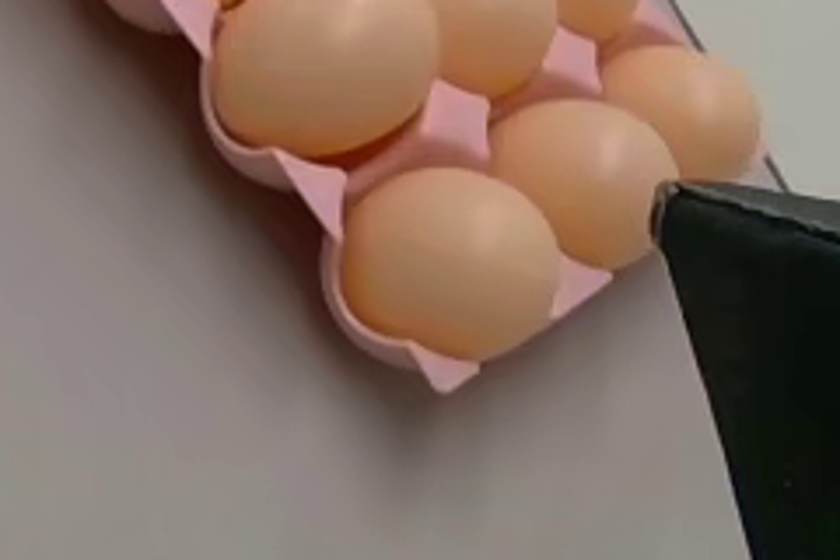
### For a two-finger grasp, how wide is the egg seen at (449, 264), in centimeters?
About 4.1 centimeters, judging by the image.

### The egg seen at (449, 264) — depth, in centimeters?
I'd say 25.5 centimeters.

